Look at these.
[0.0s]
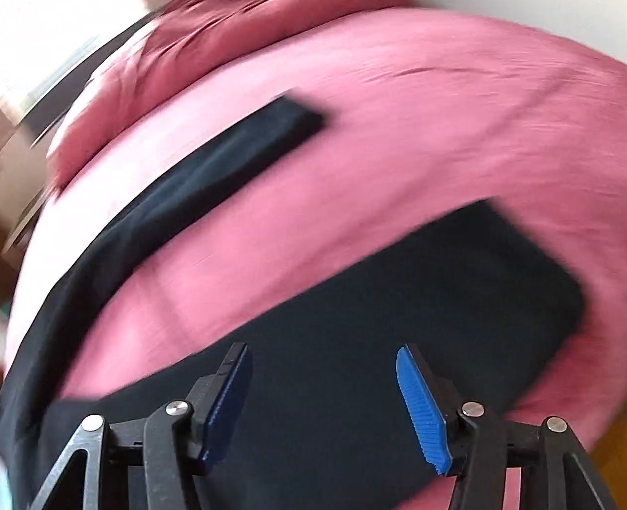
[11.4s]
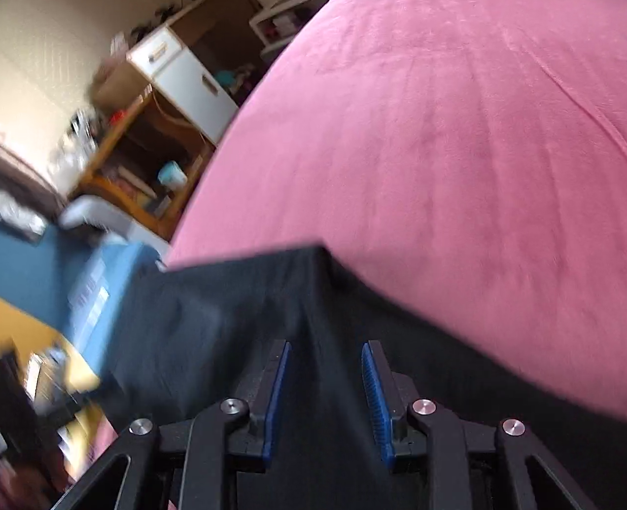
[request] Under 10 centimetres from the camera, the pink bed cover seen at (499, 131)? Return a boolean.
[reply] False
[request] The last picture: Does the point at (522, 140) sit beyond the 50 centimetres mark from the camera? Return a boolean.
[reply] False
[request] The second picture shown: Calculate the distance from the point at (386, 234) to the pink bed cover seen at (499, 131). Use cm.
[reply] My estimate is 14.9 centimetres.
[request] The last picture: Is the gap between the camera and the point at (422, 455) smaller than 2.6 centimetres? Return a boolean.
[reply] False
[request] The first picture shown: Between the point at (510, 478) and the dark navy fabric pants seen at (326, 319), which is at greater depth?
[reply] I'd go with the dark navy fabric pants seen at (326, 319).
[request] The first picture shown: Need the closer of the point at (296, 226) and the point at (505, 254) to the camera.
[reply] The point at (505, 254) is the nearer one.
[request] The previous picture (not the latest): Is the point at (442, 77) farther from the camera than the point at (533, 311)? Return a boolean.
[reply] True
